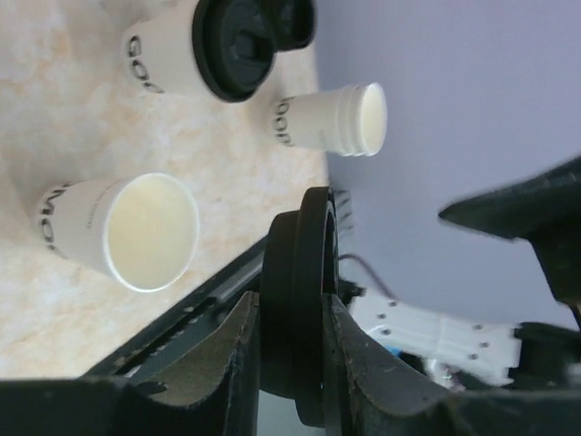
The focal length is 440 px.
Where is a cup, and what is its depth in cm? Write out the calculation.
Position in the image: (142, 220)
Edge pixels: (47, 244), (199, 227)
Span in pixels = √((199 − 47)² + (244 − 227)²) = 153 px
Real span ≈ 11.7 cm
Depth = focal length × real span / span in pixels = 440 × 11.7 / 153 = 33.6 cm
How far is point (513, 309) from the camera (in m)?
0.791
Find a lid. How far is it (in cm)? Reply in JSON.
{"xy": [231, 35], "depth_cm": 34.5}
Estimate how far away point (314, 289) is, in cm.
13.2
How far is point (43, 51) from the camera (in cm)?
33.9
